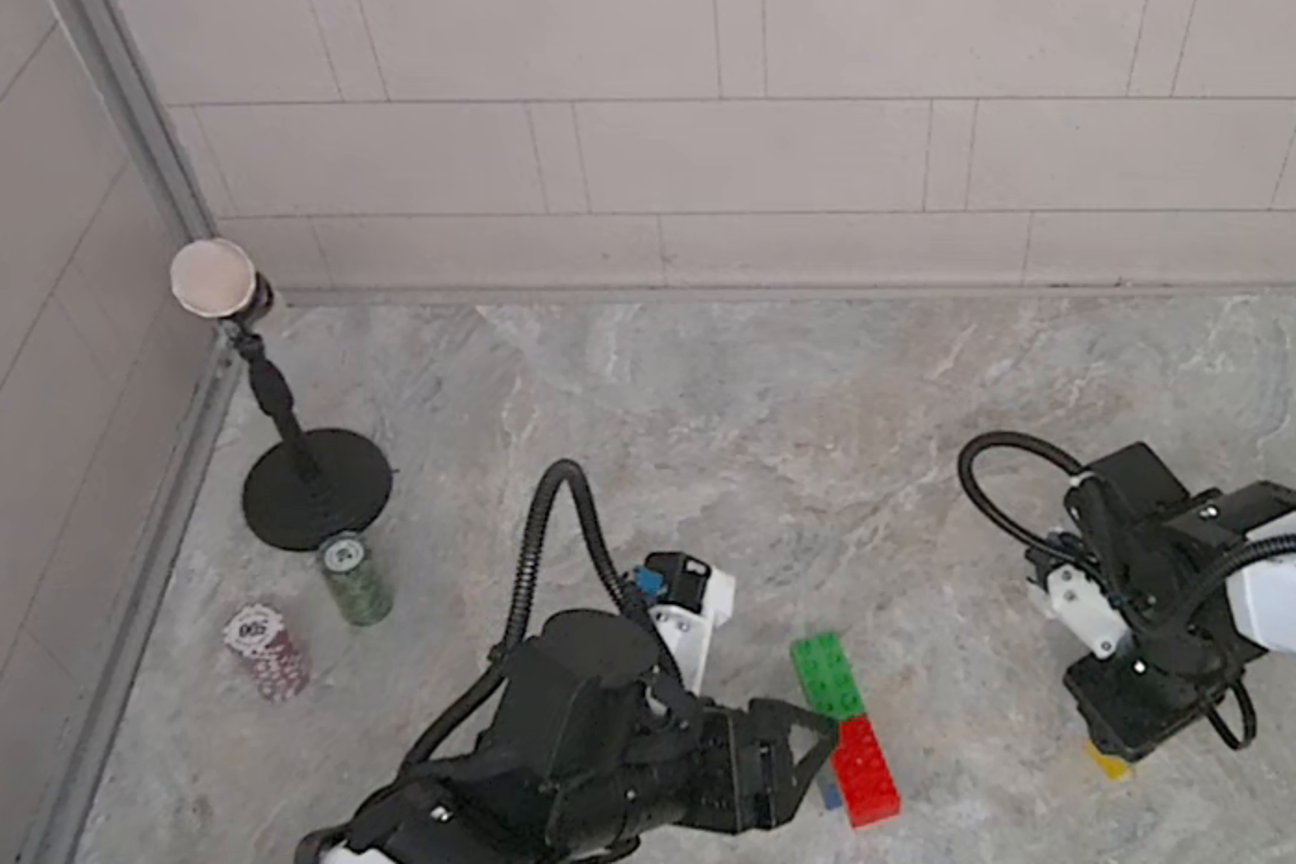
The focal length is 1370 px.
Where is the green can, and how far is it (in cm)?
(351, 568), 95.2 cm
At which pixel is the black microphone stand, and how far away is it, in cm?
(316, 492), 104.8 cm
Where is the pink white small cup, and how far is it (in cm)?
(277, 662), 92.0 cm
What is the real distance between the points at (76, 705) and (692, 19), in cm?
67.8
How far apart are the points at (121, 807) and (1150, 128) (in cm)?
91.2
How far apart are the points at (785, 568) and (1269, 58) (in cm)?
54.9
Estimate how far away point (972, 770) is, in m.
0.926
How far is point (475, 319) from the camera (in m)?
1.186
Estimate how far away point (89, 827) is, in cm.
89.3
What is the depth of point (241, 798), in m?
0.905
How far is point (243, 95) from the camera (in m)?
1.083
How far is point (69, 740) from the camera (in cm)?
97.4
